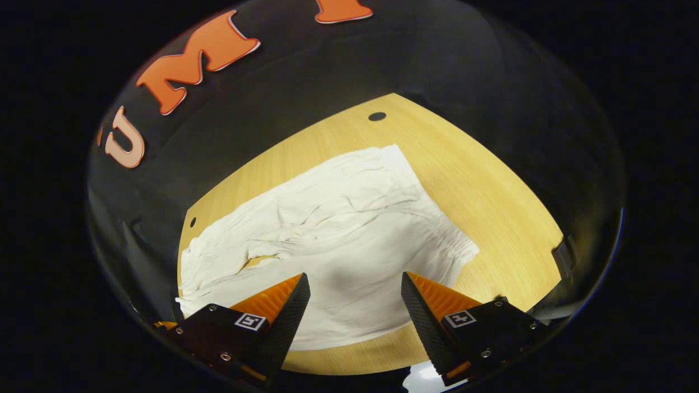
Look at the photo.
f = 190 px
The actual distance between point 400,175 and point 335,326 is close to 31.2 centimetres.
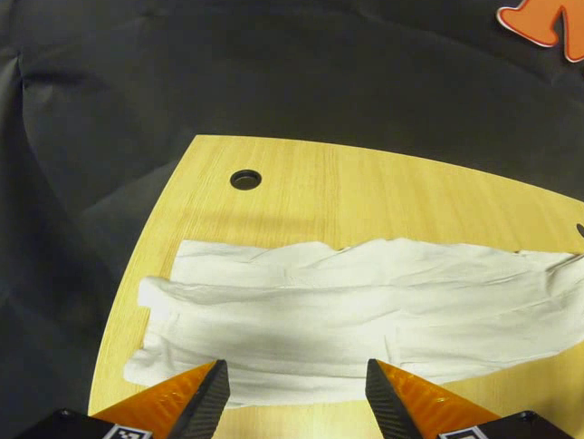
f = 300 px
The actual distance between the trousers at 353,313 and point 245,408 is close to 20.0 centimetres.
